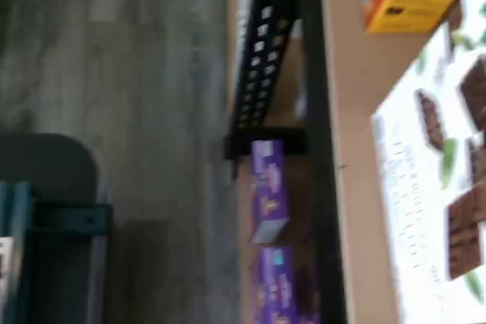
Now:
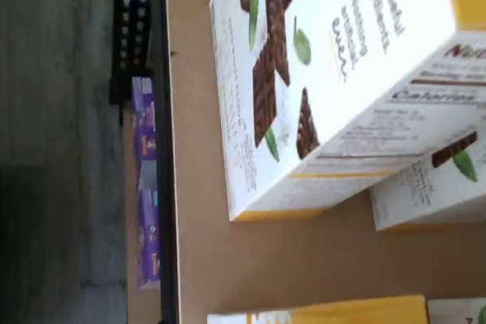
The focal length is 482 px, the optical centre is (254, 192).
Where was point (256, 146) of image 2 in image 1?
[451, 279]
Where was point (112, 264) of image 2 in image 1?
[226, 314]
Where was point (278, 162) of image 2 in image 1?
[482, 305]
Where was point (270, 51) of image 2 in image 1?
[474, 202]
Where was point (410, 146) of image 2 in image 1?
out of view
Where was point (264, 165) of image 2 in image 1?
[462, 301]
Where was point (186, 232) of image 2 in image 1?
out of view
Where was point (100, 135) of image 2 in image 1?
[216, 190]
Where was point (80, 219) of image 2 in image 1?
[198, 269]
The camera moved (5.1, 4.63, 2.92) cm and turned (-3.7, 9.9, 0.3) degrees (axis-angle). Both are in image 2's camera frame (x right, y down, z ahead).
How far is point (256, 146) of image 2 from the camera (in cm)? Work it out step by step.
Same point in image 1: (451, 279)
Lens distortion: small
With the camera's turn undone = (451, 279) rotated by (3.7, -9.9, -0.3) degrees = (358, 243)
Shift in x = 358 − 256 = 102 px
Pixels from centre = 358 − 254 = 104 px
Depth = (focal length × move right − pixels from centre × move ahead) / shift = (482 × 5.1 − 104 × 2.92) / 102 = (2458.2 − 303.68) / 102 = 2154.52 / 102 = 21.1 cm
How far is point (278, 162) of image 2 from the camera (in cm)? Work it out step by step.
Same point in image 1: (482, 305)
Lens distortion: small
With the camera's turn undone = (482, 305) rotated by (3.7, -9.9, -0.3) degrees = (385, 266)
Shift in x = 385 − 278 = 107 px
Pixels from centre = 385 − 254 = 131 px
Depth = (focal length × move right − pixels from centre × move ahead) / shift = (482 × 5.1 − 131 × 2.92) / 107 = (2458.2 − 382.52) / 107 = 2075.68 / 107 = 19.4 cm
